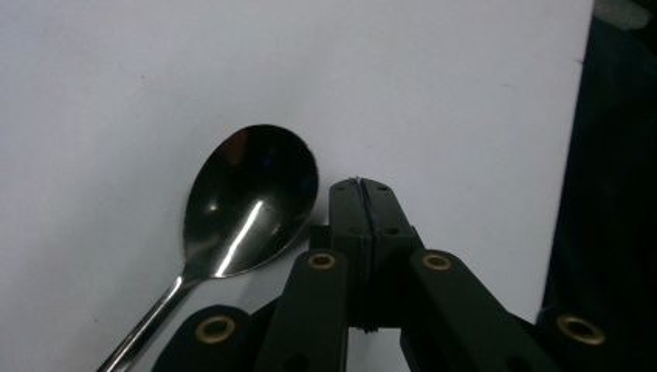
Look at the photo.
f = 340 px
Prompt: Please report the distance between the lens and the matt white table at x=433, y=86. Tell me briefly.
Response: I'd say 143 mm.

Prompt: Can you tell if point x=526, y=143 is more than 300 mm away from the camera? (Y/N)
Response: N.

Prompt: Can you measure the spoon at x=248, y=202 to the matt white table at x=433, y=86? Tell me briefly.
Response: Somewhere around 96 mm.

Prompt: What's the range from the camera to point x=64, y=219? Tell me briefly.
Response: Roughly 106 mm.

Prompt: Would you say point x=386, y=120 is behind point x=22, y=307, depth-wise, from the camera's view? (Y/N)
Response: Y.

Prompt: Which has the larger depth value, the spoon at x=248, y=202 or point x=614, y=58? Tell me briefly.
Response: point x=614, y=58

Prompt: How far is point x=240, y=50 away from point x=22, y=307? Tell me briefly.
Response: Close to 112 mm.

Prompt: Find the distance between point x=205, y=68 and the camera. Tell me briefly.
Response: Its depth is about 132 mm.

